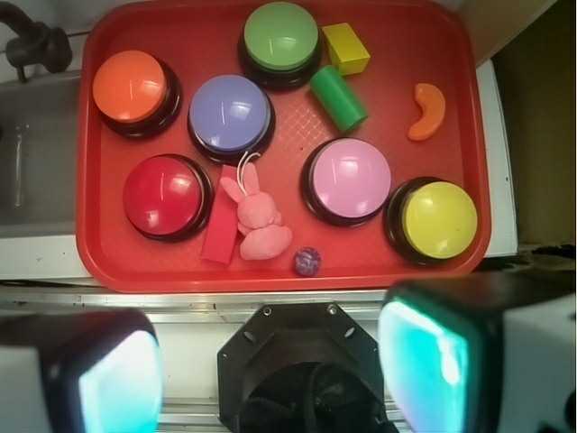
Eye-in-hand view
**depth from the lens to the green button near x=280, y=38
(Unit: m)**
0.277 m

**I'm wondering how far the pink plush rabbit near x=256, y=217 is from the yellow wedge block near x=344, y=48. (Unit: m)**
0.196 m

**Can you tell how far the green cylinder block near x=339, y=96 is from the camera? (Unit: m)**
0.280 m

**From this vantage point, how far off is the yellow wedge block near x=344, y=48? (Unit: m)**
0.295 m

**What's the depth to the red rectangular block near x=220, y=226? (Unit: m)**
0.287 m

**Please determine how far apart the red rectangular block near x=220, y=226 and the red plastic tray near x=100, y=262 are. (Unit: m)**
0.126 m

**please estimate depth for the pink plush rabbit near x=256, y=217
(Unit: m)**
0.270 m

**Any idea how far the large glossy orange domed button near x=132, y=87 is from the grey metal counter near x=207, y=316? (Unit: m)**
0.233 m

